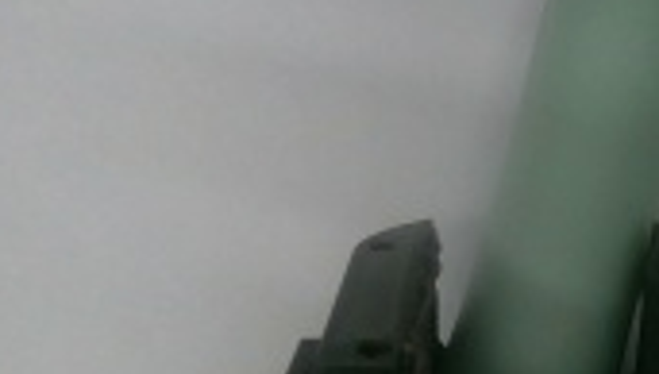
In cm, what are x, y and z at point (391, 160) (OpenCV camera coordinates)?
(1.0, -0.4, 13.6)

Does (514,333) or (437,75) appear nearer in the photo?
(514,333)

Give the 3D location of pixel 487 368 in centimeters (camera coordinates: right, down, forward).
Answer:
(1.7, 2.0, 8.8)

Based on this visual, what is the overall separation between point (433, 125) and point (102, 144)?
0.06m

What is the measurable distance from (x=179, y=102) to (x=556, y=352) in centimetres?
8.7

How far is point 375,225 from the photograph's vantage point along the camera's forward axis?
5.22 inches

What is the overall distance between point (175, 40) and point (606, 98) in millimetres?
87

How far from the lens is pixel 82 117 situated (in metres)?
0.15

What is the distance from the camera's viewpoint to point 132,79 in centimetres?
15.4

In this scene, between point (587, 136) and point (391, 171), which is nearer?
point (587, 136)

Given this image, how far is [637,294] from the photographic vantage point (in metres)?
0.09

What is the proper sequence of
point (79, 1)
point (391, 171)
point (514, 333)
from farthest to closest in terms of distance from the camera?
point (79, 1) → point (391, 171) → point (514, 333)

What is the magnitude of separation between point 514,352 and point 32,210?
0.314 feet

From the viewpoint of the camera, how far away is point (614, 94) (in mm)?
91

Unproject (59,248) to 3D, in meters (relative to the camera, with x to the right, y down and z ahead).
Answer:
(-0.044, 0.011, 0.148)

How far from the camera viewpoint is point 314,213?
136mm

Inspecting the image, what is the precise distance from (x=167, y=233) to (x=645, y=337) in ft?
0.27

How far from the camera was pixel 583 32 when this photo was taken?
0.307 ft

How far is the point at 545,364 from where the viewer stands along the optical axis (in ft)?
0.28

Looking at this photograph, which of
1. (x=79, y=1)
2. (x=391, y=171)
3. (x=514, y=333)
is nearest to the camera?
(x=514, y=333)

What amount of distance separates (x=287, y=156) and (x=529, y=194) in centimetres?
5.8

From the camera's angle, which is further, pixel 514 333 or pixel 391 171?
pixel 391 171

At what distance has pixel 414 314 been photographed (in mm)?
81
